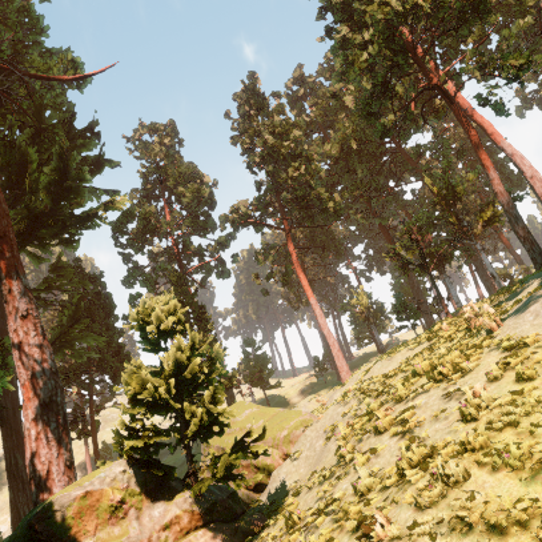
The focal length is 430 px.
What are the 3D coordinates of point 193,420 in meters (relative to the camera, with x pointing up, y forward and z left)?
(-4.34, 12.16, 2.28)

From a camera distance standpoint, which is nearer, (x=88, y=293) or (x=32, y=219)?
(x=32, y=219)

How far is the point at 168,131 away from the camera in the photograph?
47.4 metres

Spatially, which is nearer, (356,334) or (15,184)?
(15,184)

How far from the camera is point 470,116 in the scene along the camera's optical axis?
33087mm

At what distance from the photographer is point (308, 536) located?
8.53 m

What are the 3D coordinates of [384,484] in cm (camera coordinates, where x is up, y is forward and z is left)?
(-427, 864, -222)

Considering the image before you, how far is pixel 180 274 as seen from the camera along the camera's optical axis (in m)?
36.6

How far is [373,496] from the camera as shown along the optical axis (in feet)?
28.5

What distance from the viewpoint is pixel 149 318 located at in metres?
14.4

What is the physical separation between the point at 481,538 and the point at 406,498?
5.39 ft

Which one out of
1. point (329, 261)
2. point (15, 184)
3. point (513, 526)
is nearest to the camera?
point (513, 526)

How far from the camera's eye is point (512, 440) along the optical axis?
7.33 m

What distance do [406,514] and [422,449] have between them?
5.89 feet

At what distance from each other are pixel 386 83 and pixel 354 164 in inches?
933

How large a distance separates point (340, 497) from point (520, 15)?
160 feet

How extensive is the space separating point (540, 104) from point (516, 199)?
146 ft

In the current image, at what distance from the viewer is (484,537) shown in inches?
230

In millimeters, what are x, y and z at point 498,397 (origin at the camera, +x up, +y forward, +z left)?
(-2537, 8829, -4496)

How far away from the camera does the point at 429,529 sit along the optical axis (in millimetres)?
6413

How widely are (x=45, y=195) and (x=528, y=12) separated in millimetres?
44461

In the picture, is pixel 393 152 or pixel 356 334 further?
pixel 356 334

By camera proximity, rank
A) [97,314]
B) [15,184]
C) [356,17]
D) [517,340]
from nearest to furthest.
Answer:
1. [517,340]
2. [356,17]
3. [15,184]
4. [97,314]
